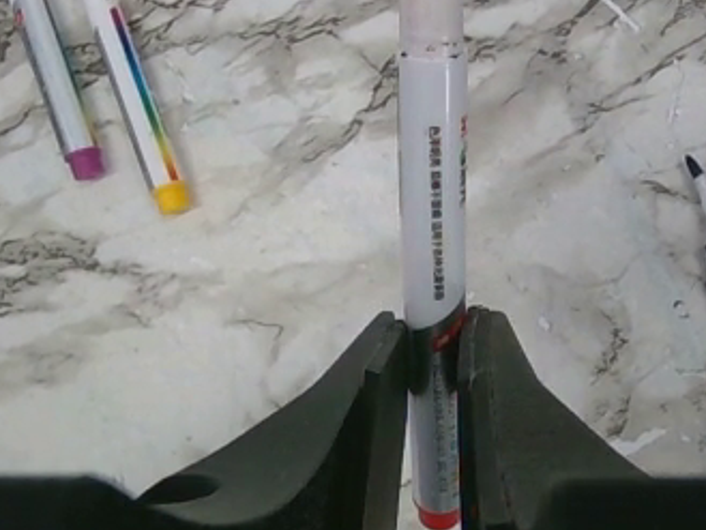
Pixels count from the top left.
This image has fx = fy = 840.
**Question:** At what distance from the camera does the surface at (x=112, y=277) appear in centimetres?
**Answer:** 27.1 cm.

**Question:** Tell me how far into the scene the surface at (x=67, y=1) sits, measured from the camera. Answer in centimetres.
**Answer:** 27.1 cm.

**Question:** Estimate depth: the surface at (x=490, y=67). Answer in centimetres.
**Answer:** 24.7 cm.

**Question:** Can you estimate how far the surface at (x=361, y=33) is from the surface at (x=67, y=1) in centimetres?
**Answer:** 9.2 cm.

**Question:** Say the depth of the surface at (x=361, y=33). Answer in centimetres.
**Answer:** 25.4 cm.

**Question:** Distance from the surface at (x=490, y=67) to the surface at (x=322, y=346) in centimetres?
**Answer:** 9.8 cm.

